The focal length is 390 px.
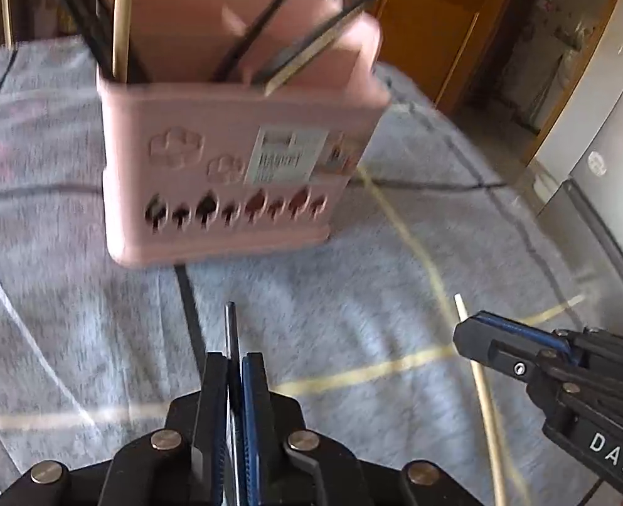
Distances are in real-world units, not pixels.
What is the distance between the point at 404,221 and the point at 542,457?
211 mm

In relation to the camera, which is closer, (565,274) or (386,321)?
(386,321)

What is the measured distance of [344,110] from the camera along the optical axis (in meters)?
0.18

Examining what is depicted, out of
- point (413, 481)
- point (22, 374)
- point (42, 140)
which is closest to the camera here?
point (413, 481)

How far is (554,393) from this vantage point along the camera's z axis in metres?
0.11

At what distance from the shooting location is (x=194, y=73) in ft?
0.57

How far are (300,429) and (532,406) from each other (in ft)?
0.75

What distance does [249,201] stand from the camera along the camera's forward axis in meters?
0.21

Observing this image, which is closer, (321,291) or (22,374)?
(22,374)

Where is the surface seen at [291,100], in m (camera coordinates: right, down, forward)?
(-0.007, -0.069, 0.165)

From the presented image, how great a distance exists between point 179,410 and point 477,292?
253 mm

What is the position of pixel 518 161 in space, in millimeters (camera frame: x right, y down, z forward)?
(1618, -693, 2601)

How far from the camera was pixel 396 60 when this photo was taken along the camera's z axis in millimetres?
1481

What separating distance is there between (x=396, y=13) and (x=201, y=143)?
148.8 cm

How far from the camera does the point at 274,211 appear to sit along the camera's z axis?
229 millimetres

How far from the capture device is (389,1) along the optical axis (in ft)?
4.04

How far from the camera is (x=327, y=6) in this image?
218 mm

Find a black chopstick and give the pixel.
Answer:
(233,328)
